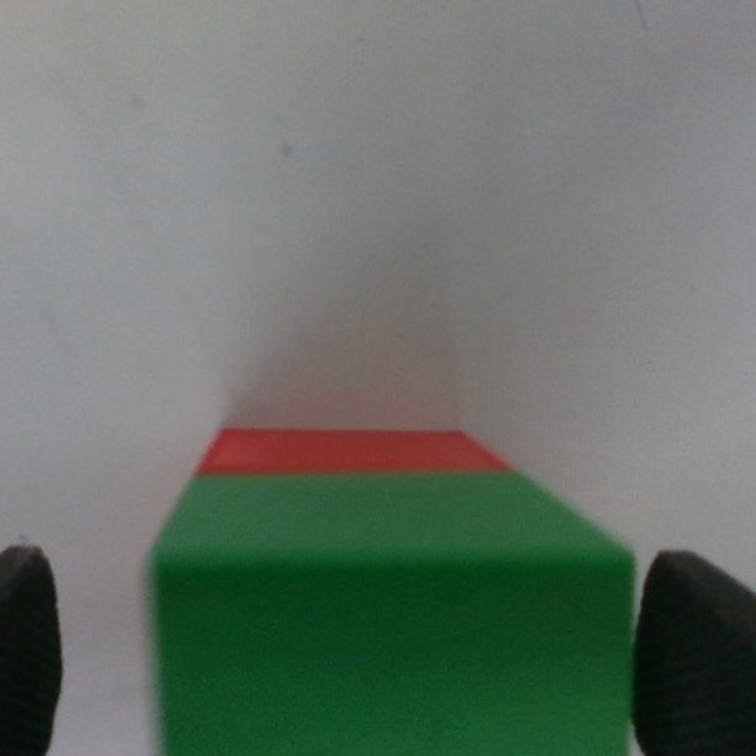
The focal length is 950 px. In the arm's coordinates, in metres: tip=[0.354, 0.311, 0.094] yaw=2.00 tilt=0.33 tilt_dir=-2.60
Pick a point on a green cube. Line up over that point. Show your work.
Green cube: at (393, 628)
Spot straight below the gripper: (341, 629)
Offset right in the image ≈ 0.007 m
Offset up in the image ≈ 0.002 m
Image right, in the arm's axes = (cos(yaw), sin(yaw)) = (cos(2.00), sin(2.00)) = (-0.416, 0.909)
Image up, in the arm's axes = (-sin(yaw), cos(yaw)) = (-0.909, -0.416)
Move = offset right · image right + offset up · image up = 0.007 · (-0.416, 0.909) + 0.002 · (-0.909, -0.416) = (-0.005, 0.006) m
New position = tip + move = (0.354, 0.311) + (-0.005, 0.006) = (0.349, 0.317) m
Length of the move = √((-0.005)² + 0.006²) = 0.008 m
Lined up before the move (within 0.02 m)? 0.008 < 0.02, so yes
